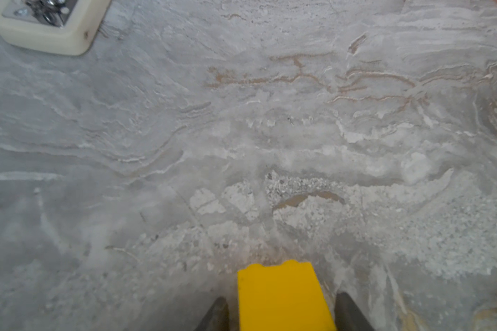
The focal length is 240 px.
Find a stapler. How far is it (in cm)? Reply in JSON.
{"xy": [47, 12], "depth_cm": 12.0}
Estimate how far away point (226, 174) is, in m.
0.124
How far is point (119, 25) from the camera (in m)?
0.142
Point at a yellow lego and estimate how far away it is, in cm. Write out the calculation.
Pixel: (287, 328)
Opposite edges: (239, 321), (331, 318)
Size in the image = √((331 - 239)² + (321 - 318)²) = 92 px
True size ≈ 3.1 cm
Distance = focal length × true size / size in the image = 240 × 3.1 / 92 = 8.1 cm
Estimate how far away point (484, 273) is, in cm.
13.2
